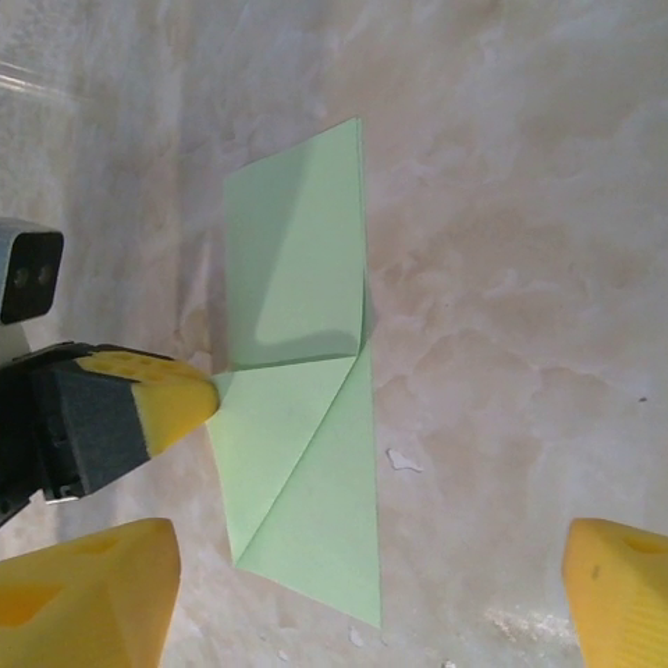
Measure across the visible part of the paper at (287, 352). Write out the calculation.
Physical span ~ 19.4 cm
Endpoints: (279, 155), (298, 590)
Apparent span = sqrt((298 - 279)**2 + (590 - 155)**2) = 435 px
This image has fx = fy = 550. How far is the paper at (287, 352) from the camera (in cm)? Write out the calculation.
Distance = focal length * physical span / apparent span = 550 * 19.4 / 435 = 24.5 cm
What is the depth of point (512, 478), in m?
0.166
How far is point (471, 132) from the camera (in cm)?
17.6
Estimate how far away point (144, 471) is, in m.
0.353
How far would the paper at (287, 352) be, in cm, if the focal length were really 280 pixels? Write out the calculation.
Distance = focal length * physical span / apparent span = 280 * 19.4 / 435 = 12.5 cm
